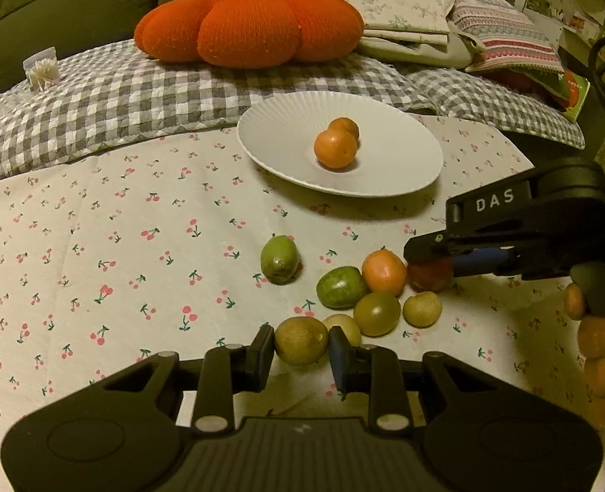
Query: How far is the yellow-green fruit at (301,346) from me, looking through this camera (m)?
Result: Estimated at 0.138 meters.
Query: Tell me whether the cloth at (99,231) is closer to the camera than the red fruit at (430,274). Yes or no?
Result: no
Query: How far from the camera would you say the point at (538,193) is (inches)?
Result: About 4.1 inches from the camera.
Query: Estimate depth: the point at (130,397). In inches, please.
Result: That's 2.4 inches.
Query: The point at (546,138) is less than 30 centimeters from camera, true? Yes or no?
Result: no
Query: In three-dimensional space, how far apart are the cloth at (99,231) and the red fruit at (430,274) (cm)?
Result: I'd say 28.2 centimeters.
